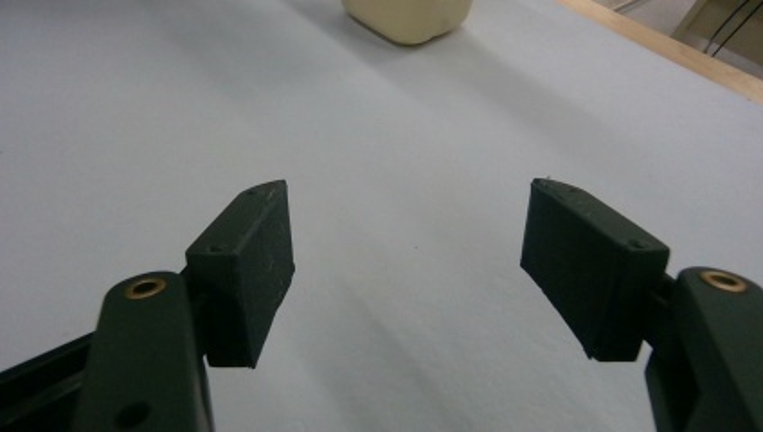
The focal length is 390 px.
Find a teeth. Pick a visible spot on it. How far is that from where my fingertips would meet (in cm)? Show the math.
Where the fingertips would meet: at (411, 238), depth ≈ 11.2 cm
Teeth: at (409, 22), depth ≈ 27.2 cm
Forward = object depth - fingertip depth = 27.2 - 11.2 = 16.0 cm
Right of the fingertips ≈ 1.1 cm
Down from the fingertips ≈ -14.1 cm
Straight-line distance = sqrt(forward^2 + right^2 + down^2) = sqrt(16.0^2 + 1.1^2 + (-14.1)^2) = 21.4 cm
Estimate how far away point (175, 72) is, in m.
0.24
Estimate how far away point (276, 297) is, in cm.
9.3
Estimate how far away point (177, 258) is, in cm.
16.7
